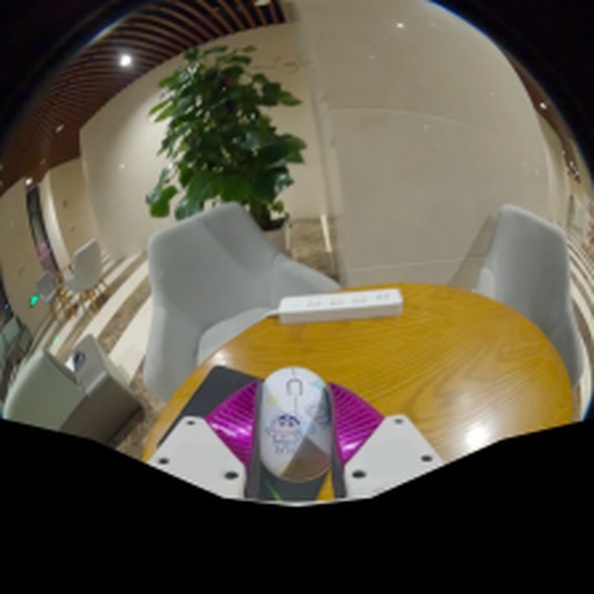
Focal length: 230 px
- Estimate depth: the round wooden table at (x=438, y=359).
- 31.4 cm
- Estimate the distance between the camera and the tall leafy green plant at (x=226, y=128).
- 87.9 cm
- How far is point (x=340, y=165) from me, looking through this camera?
- 67.9 cm
- Which would the camera see as farther away: point (x=311, y=239) or the light grey armchair at (x=213, y=287)?
- point (x=311, y=239)
- How far off is point (x=409, y=136) from whoever took this picture?
- 58.8 cm
- Judging from the image, how far is point (x=409, y=136) from the light grey armchair at (x=213, y=287)?
- 97.7 cm
- Need the closer of point (x=128, y=282) and point (x=133, y=377) to the camera.
- point (x=133, y=377)
